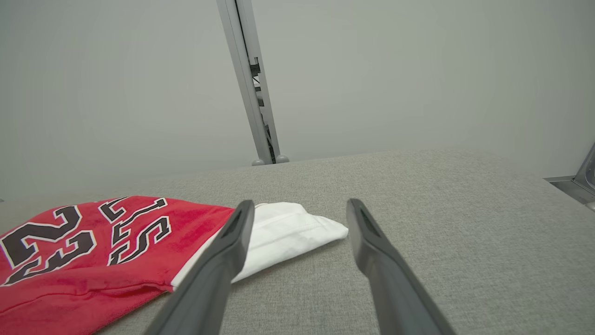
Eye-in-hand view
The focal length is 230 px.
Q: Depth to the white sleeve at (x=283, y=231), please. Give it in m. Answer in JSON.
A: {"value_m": 0.206}
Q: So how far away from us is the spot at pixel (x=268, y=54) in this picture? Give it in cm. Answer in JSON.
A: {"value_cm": 54.1}
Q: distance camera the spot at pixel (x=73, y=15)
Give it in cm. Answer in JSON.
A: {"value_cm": 48.2}
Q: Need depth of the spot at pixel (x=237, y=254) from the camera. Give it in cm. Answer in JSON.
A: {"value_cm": 8.1}
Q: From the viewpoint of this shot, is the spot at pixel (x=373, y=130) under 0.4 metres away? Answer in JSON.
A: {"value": false}
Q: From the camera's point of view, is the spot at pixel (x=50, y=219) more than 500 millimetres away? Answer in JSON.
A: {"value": false}
